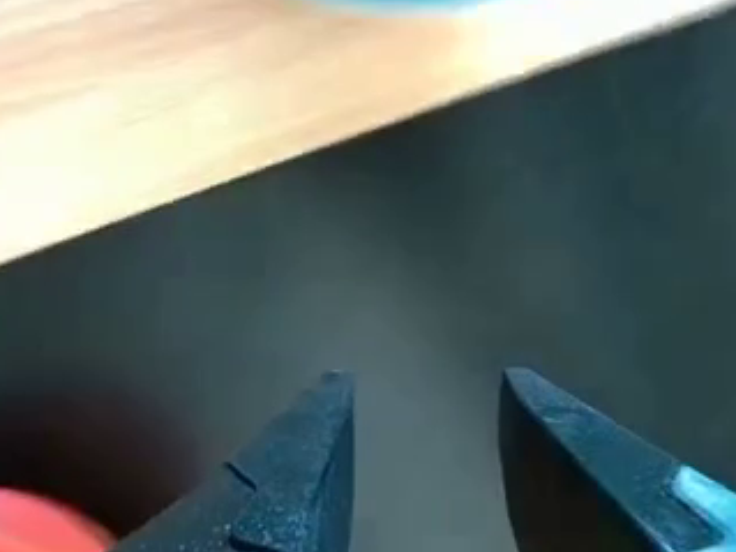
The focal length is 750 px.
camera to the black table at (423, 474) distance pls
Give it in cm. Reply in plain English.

About 31.5 cm from the camera.

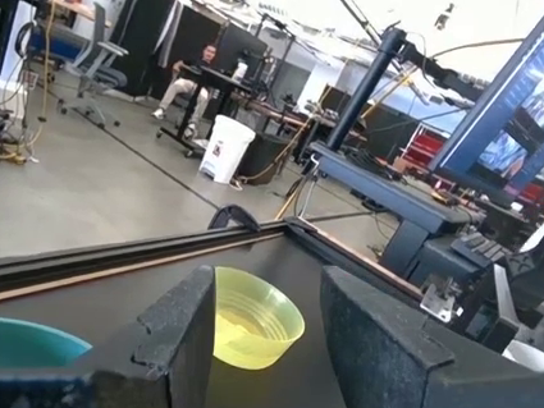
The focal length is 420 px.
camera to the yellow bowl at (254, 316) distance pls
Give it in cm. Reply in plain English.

About 46.0 cm from the camera.

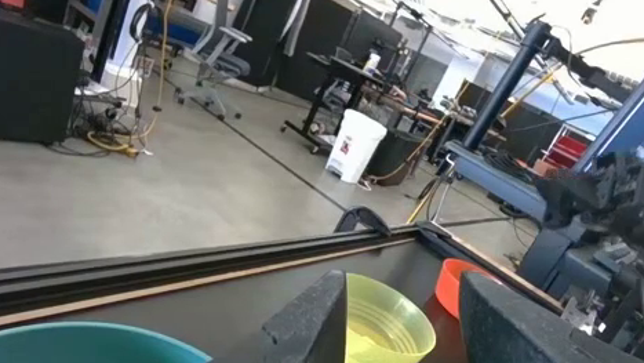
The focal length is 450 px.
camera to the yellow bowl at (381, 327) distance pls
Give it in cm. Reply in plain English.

About 44.8 cm from the camera.

